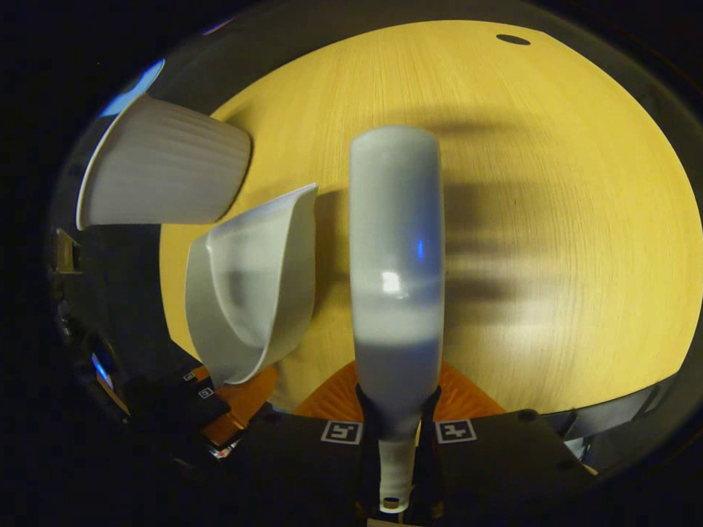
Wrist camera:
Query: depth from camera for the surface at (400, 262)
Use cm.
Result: 7.9 cm.
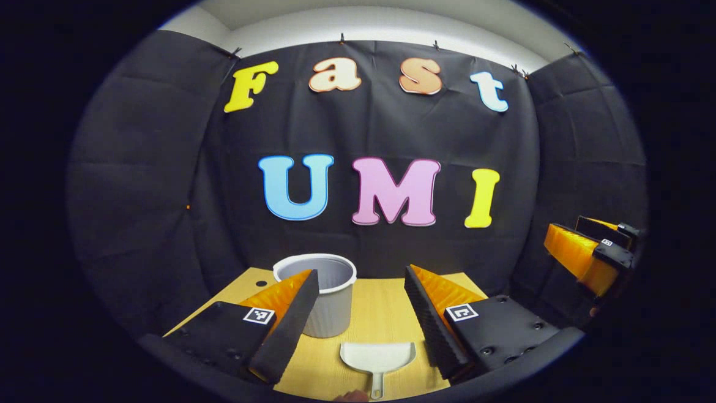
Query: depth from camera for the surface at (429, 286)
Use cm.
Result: 9.8 cm.
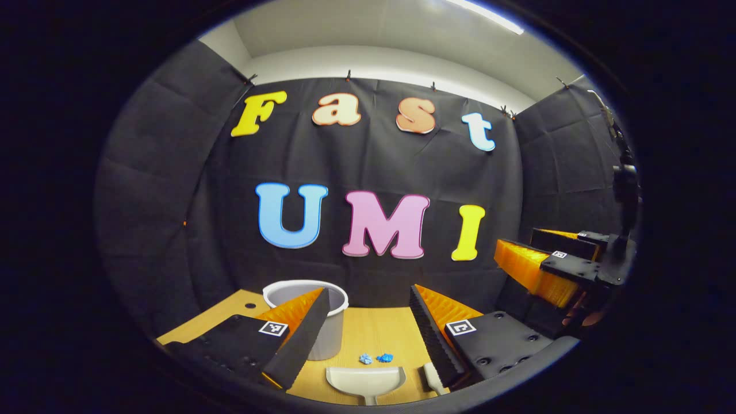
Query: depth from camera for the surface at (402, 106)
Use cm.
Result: 64.4 cm.
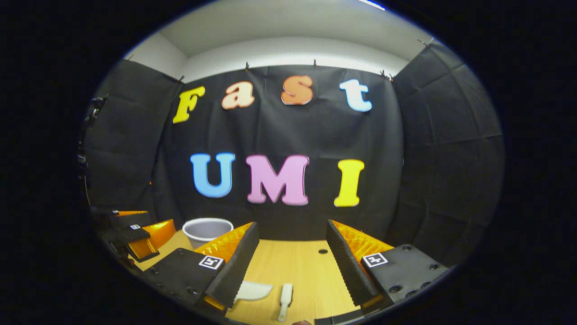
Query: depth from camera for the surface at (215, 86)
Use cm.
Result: 52.1 cm.
